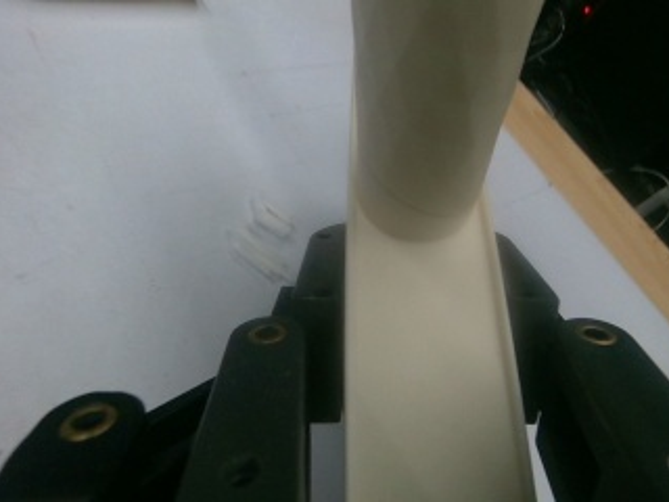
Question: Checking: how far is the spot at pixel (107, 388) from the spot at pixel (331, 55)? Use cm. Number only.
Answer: 21.1

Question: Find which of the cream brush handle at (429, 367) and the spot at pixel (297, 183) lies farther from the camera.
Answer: spot at pixel (297, 183)

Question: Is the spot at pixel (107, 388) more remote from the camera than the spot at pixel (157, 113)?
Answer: no

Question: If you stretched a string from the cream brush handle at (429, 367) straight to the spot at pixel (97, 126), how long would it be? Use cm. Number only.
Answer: 17.3

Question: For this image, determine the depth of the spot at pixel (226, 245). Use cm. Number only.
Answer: 17.9

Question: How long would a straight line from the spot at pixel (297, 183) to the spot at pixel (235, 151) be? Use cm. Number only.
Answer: 3.1

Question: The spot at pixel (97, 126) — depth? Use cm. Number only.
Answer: 18.8

